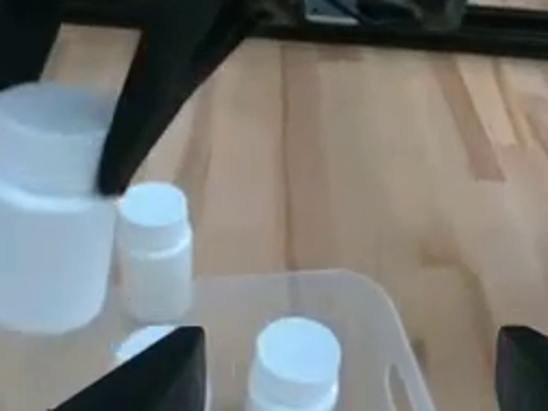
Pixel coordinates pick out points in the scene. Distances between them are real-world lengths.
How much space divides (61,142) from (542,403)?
14.8 centimetres

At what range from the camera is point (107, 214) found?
0.22 metres

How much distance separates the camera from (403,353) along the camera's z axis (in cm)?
29.8

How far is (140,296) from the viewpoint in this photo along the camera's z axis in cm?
38.8

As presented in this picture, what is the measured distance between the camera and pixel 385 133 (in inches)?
22.30

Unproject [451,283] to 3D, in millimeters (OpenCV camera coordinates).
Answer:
(112, 49, 440)

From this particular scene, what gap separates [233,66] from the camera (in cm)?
62.9

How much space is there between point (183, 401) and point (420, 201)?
434 millimetres

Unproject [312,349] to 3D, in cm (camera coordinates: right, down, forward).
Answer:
(1.6, 6.0, 29.4)

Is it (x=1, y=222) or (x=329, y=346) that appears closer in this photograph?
(x=1, y=222)

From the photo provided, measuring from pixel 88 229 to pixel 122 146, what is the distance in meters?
0.03

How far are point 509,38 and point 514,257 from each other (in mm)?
304

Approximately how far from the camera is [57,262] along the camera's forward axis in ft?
0.70

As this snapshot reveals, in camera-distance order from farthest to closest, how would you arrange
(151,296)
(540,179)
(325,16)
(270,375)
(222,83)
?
(325,16) → (222,83) → (540,179) → (151,296) → (270,375)

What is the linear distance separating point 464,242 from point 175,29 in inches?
12.87

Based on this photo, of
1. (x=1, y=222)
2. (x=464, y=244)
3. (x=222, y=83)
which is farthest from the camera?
(x=222, y=83)

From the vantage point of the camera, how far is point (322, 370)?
28.6 centimetres

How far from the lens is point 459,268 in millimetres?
452

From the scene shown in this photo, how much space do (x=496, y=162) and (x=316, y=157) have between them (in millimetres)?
142

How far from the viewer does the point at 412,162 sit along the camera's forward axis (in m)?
0.54

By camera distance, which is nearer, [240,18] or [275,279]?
[240,18]

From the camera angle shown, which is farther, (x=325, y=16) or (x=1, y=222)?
(x=325, y=16)

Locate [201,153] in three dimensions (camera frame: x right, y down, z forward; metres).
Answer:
(-0.053, -0.038, 0.527)
